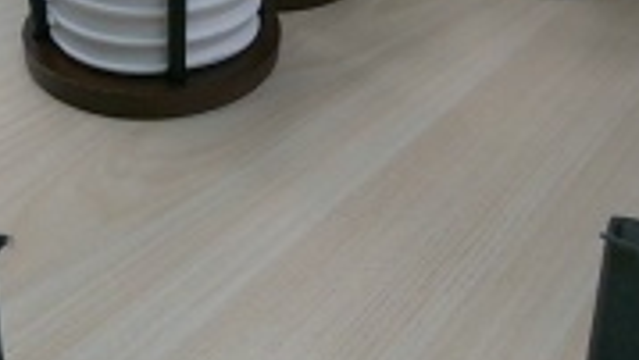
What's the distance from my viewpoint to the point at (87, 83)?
26.8 centimetres, roughly.
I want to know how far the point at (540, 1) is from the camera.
Around 37.7 centimetres.
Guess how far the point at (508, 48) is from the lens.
33.9 centimetres from the camera.
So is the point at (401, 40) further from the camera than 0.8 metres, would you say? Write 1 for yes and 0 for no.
0
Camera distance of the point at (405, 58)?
Roughly 32.5 centimetres from the viewpoint.
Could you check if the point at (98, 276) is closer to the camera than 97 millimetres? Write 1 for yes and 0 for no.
0
